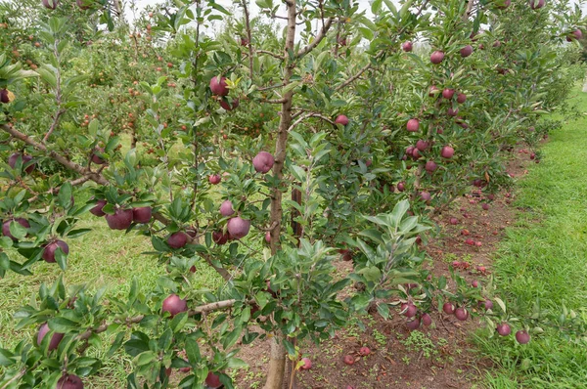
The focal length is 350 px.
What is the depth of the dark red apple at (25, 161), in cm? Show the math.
Endpoints: (8, 157), (35, 167)
True size ≈ 8.9 cm
Size in the image = √((35 - 8)² + (167 - 157)²) = 29 px
Distance = focal length · true size / size in the image = 350 · 8.9 / 29 = 107.4 cm
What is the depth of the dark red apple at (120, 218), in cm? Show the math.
Endpoints: (105, 218), (133, 218)
True size ≈ 8.8 cm
Size in the image = 133 - 105 = 28 px
Distance = focal length · true size / size in the image = 350 · 8.8 / 28 = 110.0 cm
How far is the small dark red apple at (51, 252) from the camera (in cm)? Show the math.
Endpoints: (42, 251), (69, 251)
True size ≈ 7.3 cm
Size in the image = 69 - 42 = 27 px
Distance = focal length · true size / size in the image = 350 · 7.3 / 27 = 94.6 cm
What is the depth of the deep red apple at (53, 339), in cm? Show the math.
Endpoints: (38, 329), (60, 342)
True size ≈ 7.3 cm
Size in the image = √((60 - 38)² + (342 - 329)²) = 26 px
Distance = focal length · true size / size in the image = 350 · 7.3 / 26 = 98.3 cm
